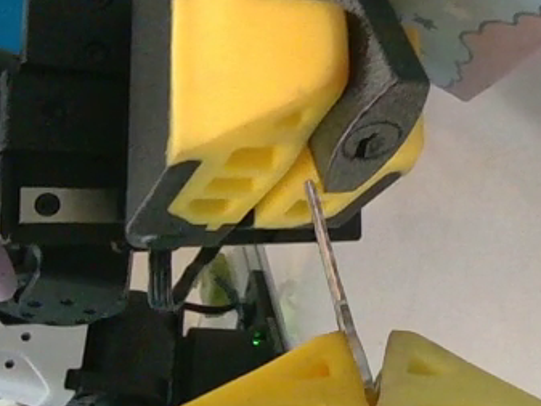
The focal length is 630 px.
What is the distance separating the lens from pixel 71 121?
164mm

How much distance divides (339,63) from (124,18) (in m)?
0.080

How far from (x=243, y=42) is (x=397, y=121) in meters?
0.030

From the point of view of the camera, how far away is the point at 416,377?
7.8 centimetres

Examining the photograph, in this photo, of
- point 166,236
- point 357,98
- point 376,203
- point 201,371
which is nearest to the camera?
point 357,98

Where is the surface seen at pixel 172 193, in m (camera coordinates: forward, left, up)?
(0.127, 0.019, 0.002)

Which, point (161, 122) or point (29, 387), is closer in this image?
point (161, 122)

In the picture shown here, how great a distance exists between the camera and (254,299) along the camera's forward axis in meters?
0.575

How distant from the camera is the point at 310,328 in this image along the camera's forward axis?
45.2 cm

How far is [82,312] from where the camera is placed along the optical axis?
0.306 metres

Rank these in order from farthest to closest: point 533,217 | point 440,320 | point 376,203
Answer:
point 376,203 > point 440,320 > point 533,217

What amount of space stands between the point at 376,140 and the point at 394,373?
4.6 cm

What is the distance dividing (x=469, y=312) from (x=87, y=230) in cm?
15.5

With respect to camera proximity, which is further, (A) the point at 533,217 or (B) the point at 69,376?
(B) the point at 69,376

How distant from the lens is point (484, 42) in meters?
0.121

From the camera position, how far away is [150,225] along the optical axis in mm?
140

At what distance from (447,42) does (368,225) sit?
0.245 m

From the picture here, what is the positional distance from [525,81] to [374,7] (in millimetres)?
147

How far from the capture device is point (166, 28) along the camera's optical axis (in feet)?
0.384

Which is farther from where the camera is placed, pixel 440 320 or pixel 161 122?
pixel 440 320

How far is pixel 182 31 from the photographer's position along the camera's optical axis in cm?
11.3

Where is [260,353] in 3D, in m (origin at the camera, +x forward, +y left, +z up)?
(0.510, 0.006, -0.117)

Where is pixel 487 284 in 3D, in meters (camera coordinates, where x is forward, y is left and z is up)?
(0.241, -0.085, -0.032)
